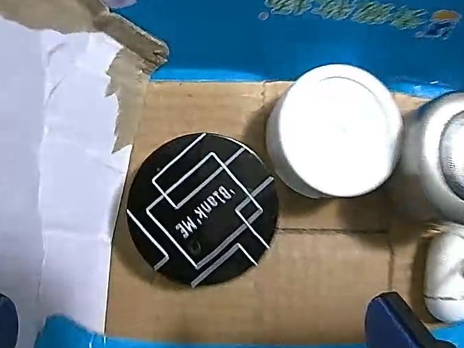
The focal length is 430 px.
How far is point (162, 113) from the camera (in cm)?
23.1
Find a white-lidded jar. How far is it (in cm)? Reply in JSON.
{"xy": [334, 130], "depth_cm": 19.6}
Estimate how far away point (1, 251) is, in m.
0.162
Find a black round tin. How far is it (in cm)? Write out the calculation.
Pixel: (202, 209)
Edges: (127, 227), (276, 192)
Size in the image = sqrt((276 - 127)^2 + (227 - 192)^2) = 153 px
True size ≈ 7.3 cm
Distance from the camera = focal length * true size / size in the image = 430 * 7.3 / 153 = 20.5 cm
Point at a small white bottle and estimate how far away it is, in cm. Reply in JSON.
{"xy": [458, 273], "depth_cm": 19.9}
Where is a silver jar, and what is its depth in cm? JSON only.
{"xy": [460, 156], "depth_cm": 17.4}
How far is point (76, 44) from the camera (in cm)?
19.3
